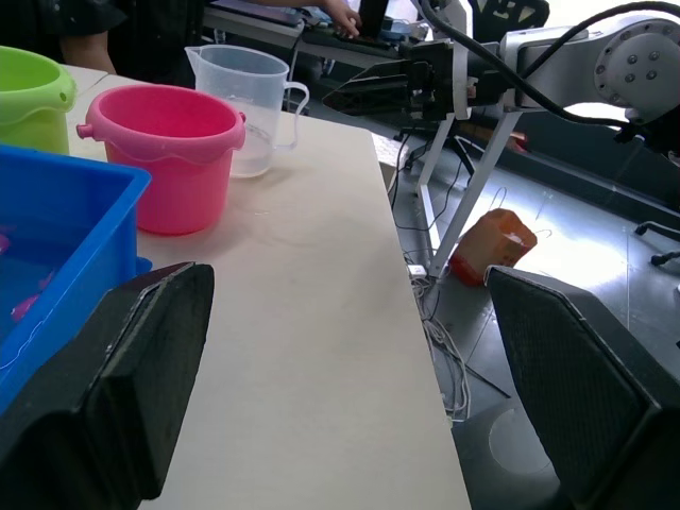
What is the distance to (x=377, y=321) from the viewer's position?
316 millimetres

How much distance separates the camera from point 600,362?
2.41 inches

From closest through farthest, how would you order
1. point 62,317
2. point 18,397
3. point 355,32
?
1. point 18,397
2. point 62,317
3. point 355,32

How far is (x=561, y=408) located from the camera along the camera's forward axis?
0.068m

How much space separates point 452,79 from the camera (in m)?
0.314

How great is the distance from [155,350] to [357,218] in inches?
14.56

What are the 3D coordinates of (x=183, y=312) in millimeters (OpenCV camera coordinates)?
(-29, 11, 78)

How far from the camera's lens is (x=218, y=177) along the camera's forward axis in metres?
0.312

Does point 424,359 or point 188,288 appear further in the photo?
point 424,359

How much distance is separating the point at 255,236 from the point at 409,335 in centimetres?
16.0

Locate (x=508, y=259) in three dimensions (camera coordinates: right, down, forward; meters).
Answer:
(0.541, 0.015, 1.325)

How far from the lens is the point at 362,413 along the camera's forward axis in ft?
0.809

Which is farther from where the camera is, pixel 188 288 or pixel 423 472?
pixel 423 472

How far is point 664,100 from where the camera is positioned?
0.279 m

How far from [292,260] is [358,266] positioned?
0.189 feet

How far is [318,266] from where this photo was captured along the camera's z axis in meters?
0.356

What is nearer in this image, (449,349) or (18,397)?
(18,397)

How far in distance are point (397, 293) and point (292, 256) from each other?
3.73 inches

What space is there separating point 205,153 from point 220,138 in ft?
0.052

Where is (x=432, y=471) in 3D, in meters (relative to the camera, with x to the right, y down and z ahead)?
(0.052, 0.118, 0.226)

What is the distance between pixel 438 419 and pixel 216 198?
0.223 m

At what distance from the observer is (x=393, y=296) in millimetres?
343

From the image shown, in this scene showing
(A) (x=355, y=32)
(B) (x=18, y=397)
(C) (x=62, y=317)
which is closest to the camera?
(B) (x=18, y=397)
